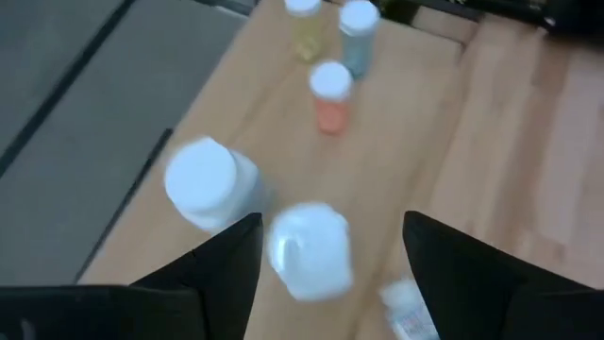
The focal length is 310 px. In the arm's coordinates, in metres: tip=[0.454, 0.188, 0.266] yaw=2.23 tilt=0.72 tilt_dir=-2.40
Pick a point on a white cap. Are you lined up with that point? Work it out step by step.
White cap: at (203, 182)
Where the gripper would land if lowered vertically: (332, 241)
Offset right in the picture ≈ -0.064 m
Offset up in the picture ≈ 0.030 m
Picture right, in the arm's axes = (cos(yaw), sin(yaw)) = (cos(2.23), sin(2.23)) = (-0.612, 0.790)
Picture up, in the arm's axes = (-sin(yaw), cos(yaw)) = (-0.790, -0.612)
Move = offset right × picture right + offset up × picture up = -0.064 × (-0.612, 0.790) + 0.030 × (-0.790, -0.612) = (0.015, -0.069) m
New position = tip + move = (0.454, 0.188) + (0.015, -0.069) = (0.469, 0.119) m
Length of the move = √(0.015² + (-0.069)²) = 0.071 m
Lined up (within 0.02 m)? 0.071 ≥ 0.02, so no
